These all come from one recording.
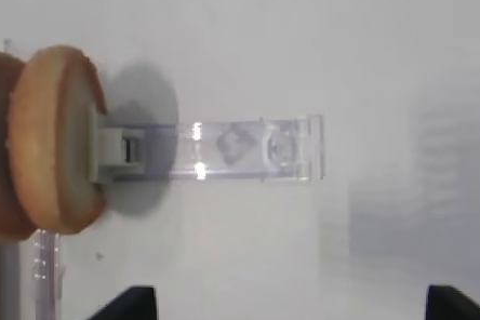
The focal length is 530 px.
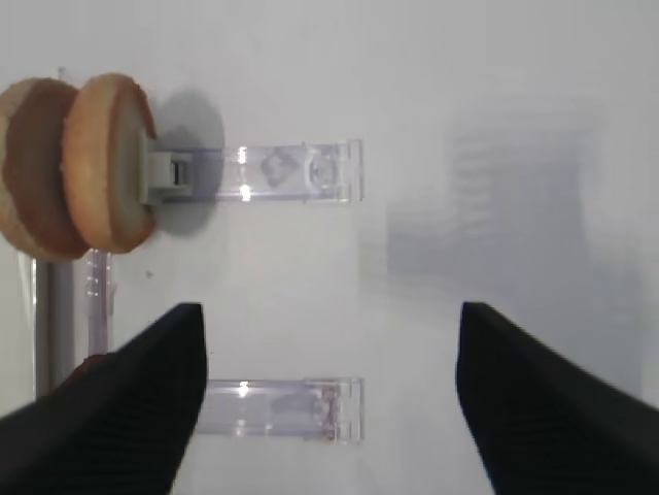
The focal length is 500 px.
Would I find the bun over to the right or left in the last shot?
Left
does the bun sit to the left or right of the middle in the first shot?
Left
